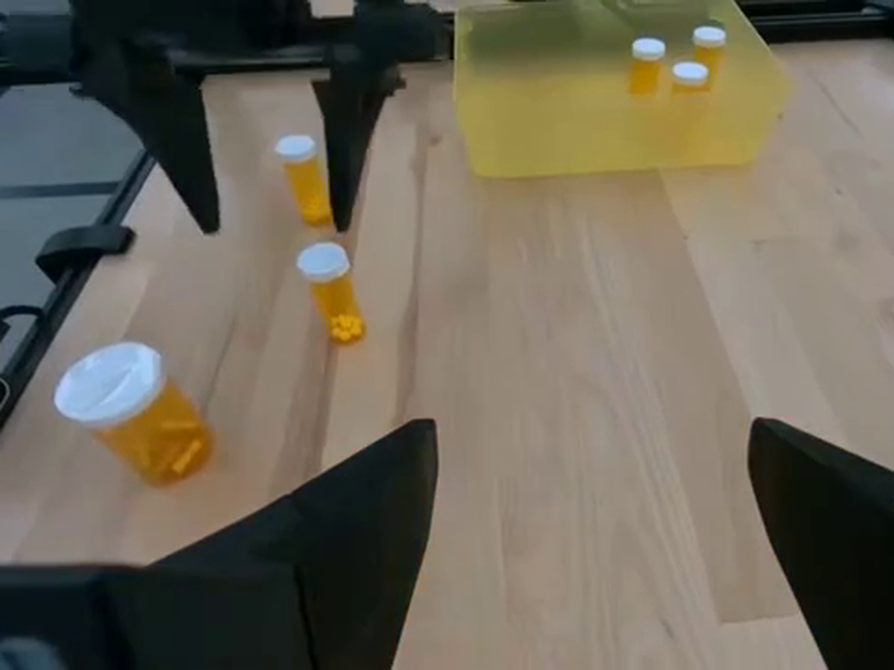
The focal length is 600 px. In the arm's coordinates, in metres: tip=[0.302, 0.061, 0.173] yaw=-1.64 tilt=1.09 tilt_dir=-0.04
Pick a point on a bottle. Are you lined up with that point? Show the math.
Bottle: at (118, 397)
Going straight down, the gripper lands: below the picture
Offset right in the picture ~ -0.203 m
Offset up in the picture ~ 0.097 m
Picture right, in the arm's axes = (cos(yaw), sin(yaw)) = (cos(-1.64), sin(-1.64)) = (-0.069, -0.998)
Picture up, in the arm's axes = (-sin(yaw), cos(yaw)) = (0.998, -0.069)
Move = offset right * picture right + offset up * picture up = -0.203 * (-0.069, -0.998) + 0.097 * (0.998, -0.069) = (0.111, 0.196) m
Target = tip + move = (0.302, 0.061) + (0.111, 0.196) = (0.413, 0.257) m
Distance to move = sqrt(0.111**2 + 0.196**2) = 0.225 m
Lined up (within 0.02 m)? 0.225 >= 0.02, so no
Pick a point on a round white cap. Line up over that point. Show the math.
Round white cap: at (297, 146)
Going straight down, the gripper lands: below the picture
Offset right in the picture ~ -0.179 m
Offset up in the picture ~ 0.307 m
Picture right, in the arm's axes = (cos(yaw), sin(yaw)) = (cos(-1.64), sin(-1.64)) = (-0.069, -0.998)
Picture up, in the arm's axes = (-sin(yaw), cos(yaw)) = (0.998, -0.069)
Move = offset right * picture right + offset up * picture up = -0.179 * (-0.069, -0.998) + 0.307 * (0.998, -0.069) = (0.319, 0.157) m
Target = tip + move = (0.302, 0.061) + (0.319, 0.157) = (0.621, 0.218) m
Distance to move = sqrt(0.319**2 + 0.157**2) = 0.356 m
Lined up before the move (within 0.02 m)? 0.356 >= 0.02, so no
